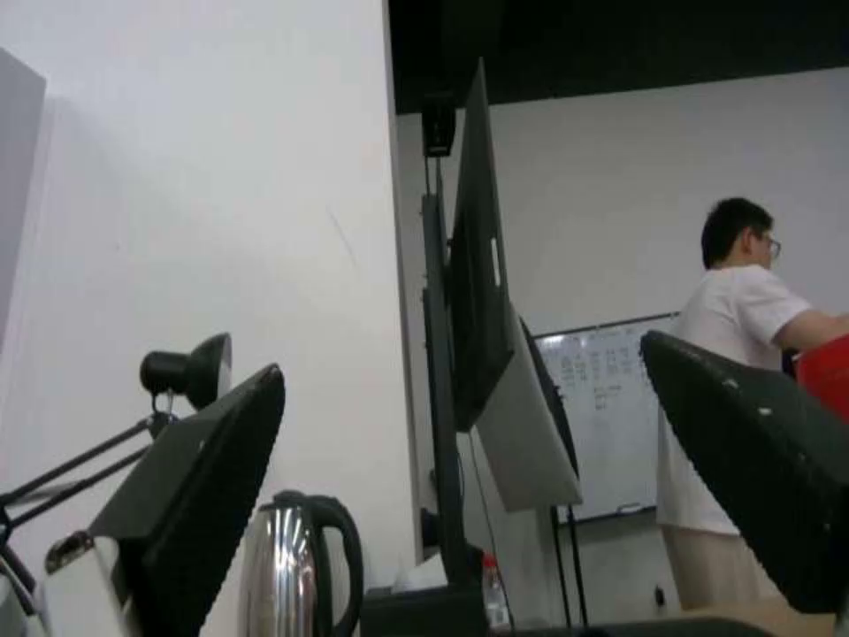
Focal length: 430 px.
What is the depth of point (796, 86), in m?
3.565
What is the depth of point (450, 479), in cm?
101.2
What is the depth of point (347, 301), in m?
0.970
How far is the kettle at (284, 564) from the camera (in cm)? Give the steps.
True span ≈ 19.8 cm
Edges: (243, 564), (362, 564)
Span in the image = 362 - 243 = 119 px
Depth = focal length * true span / span in the image = 430 * 19.8 / 119 = 71.5 cm
